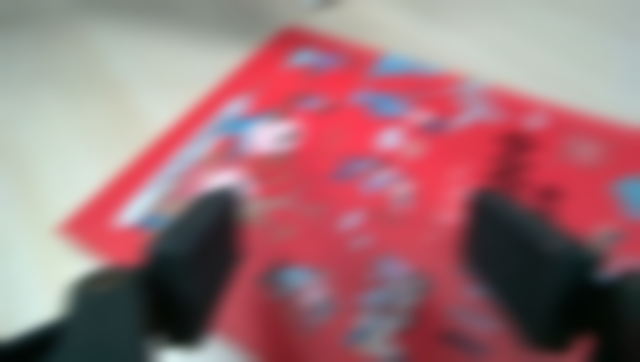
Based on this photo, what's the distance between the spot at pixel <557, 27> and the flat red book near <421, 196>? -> 8.0 in
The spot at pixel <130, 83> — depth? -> 7.9 in
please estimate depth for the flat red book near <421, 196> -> 5.5 in
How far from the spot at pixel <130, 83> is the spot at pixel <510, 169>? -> 8.6 in
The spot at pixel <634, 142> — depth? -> 6.2 in
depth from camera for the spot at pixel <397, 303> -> 4.5 in
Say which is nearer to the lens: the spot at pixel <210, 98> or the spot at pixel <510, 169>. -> the spot at pixel <510, 169>
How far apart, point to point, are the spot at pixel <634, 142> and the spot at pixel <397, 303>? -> 5.8 in
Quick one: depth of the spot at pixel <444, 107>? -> 6.8 in
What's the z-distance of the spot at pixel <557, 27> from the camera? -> 9.4 in
